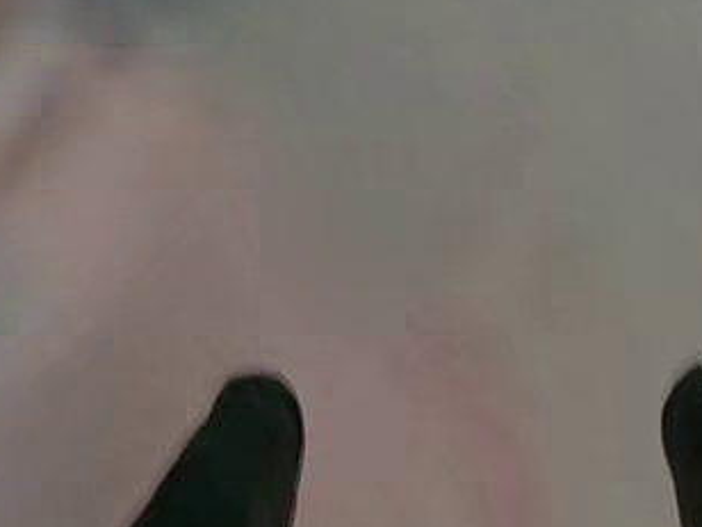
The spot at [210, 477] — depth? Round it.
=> Around 8 cm
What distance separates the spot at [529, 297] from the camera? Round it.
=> Around 41 cm
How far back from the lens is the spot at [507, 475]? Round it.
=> Around 33 cm
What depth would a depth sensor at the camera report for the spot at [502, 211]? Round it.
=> Around 46 cm
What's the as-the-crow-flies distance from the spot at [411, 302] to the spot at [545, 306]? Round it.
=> Around 6 cm
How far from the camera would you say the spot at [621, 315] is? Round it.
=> Around 38 cm
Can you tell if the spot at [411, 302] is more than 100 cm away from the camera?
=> No
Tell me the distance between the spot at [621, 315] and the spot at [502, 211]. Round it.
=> Around 10 cm
